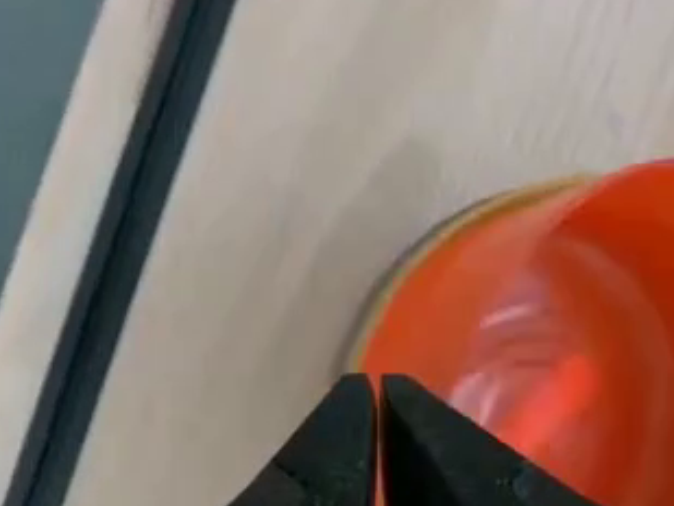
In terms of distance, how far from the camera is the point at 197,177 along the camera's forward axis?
0.706 feet

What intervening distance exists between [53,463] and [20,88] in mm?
956

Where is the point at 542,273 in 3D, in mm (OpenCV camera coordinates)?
(55, 6, 192)

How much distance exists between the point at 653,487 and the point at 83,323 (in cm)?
17.6

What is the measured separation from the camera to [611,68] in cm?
23.3

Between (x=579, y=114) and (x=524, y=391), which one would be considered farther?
(x=579, y=114)

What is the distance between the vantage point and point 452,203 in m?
0.23

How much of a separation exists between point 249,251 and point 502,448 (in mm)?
147

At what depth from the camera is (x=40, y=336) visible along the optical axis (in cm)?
23.2

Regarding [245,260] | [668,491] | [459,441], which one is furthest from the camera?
[245,260]

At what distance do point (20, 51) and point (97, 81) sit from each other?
0.93 m

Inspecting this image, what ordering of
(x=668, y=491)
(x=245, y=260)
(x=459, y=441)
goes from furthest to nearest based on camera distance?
(x=245, y=260) → (x=668, y=491) → (x=459, y=441)

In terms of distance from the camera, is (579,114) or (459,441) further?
(579,114)

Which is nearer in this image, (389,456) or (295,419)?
(389,456)

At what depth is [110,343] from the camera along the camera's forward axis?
215 millimetres

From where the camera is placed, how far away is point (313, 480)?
0.07 m

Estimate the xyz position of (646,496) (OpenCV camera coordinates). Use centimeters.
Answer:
(8.3, 6.5, 18.9)

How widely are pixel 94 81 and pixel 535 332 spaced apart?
0.16 m

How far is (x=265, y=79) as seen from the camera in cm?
21.8

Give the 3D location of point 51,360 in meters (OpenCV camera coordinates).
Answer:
(-0.095, 0.036, 0.230)

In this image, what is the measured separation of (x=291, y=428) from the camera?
218 mm

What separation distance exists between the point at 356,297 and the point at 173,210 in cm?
6.2

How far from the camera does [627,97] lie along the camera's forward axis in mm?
233
